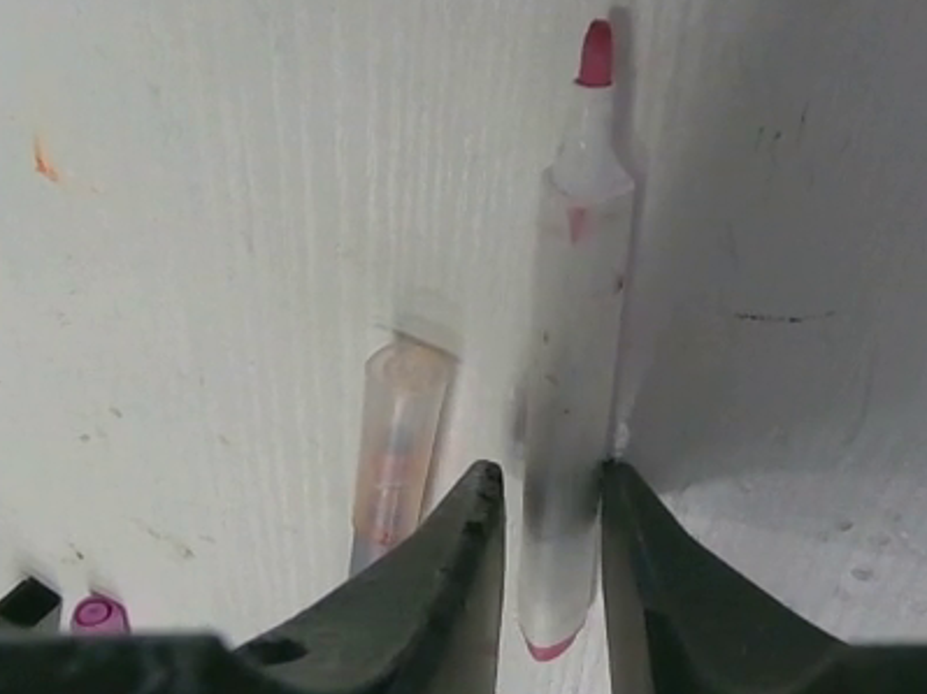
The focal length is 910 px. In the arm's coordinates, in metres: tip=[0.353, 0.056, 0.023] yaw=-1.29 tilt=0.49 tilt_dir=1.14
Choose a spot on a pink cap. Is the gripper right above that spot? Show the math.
Pink cap: at (103, 611)
Going straight down, the gripper lands at: (554, 480)
Offset right in the picture ≈ -0.132 m
Offset up in the picture ≈ -0.088 m
Picture right, in the arm's axes = (cos(yaw), sin(yaw)) = (cos(-1.29), sin(-1.29)) = (0.277, -0.961)
Picture up, in the arm's axes = (-sin(yaw), cos(yaw)) = (0.961, 0.277)
Move = offset right × picture right + offset up × picture up = -0.132 × (0.277, -0.961) + (-0.088) × (0.961, 0.277) = (-0.121, 0.102) m
Target = tip + move = (0.353, 0.056) + (-0.121, 0.102) = (0.232, 0.158) m
Length of the move = √((-0.121)² + 0.102²) = 0.158 m
Lined up (within 0.02 m)? 0.158 ≥ 0.02, so no
